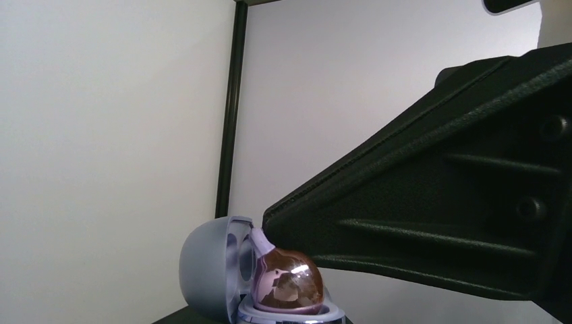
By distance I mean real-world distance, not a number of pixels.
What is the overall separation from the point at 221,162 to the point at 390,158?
35.74 inches

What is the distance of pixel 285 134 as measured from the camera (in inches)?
33.97

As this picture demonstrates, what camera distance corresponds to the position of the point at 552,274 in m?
0.072

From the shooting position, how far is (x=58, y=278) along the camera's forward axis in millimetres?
566

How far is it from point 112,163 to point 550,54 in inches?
28.49

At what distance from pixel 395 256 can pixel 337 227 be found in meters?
0.019

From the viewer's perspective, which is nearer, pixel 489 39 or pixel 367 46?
pixel 489 39

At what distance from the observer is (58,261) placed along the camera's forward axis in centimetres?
56.3

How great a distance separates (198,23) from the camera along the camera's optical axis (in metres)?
0.799

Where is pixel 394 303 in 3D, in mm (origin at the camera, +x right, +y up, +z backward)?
(256, -337, -706)

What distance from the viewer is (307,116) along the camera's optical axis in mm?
831

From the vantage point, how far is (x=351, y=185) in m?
0.079

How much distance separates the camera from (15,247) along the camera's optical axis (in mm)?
503

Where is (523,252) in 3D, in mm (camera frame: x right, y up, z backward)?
(60, -23, -74)

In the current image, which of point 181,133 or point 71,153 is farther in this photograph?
point 181,133

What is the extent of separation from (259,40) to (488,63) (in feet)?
3.014

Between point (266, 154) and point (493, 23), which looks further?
point (266, 154)

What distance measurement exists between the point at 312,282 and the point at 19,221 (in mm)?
641

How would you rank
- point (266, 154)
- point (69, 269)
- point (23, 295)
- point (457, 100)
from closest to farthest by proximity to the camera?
1. point (457, 100)
2. point (23, 295)
3. point (69, 269)
4. point (266, 154)

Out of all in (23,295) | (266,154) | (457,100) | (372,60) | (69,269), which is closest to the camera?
(457,100)

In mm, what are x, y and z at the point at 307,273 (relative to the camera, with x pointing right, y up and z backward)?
(5, -29, -77)

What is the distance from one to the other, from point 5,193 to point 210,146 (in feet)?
1.612

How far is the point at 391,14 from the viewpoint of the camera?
2.373 ft
